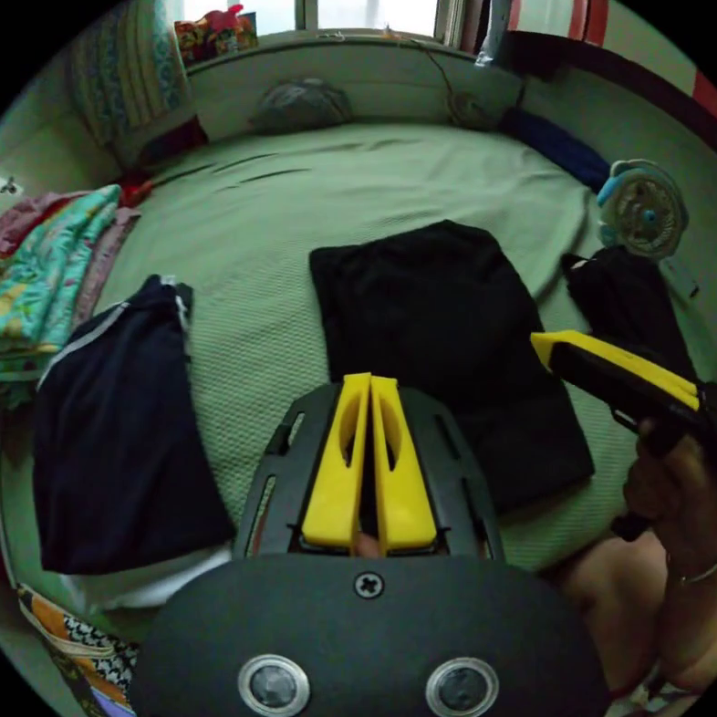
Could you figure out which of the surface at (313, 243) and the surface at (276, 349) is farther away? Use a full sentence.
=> Of the surface at (313, 243) and the surface at (276, 349), the one farther from the camera is the surface at (313, 243).
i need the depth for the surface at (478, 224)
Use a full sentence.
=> The surface at (478, 224) is at a depth of 495 mm.
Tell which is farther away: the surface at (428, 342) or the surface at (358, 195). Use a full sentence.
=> Between the surface at (428, 342) and the surface at (358, 195), the more distant from the lens is the surface at (358, 195).
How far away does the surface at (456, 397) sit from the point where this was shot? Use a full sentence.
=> The surface at (456, 397) lies at roughly 304 mm from the camera.
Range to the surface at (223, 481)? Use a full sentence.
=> The surface at (223, 481) lies at roughly 266 mm from the camera.
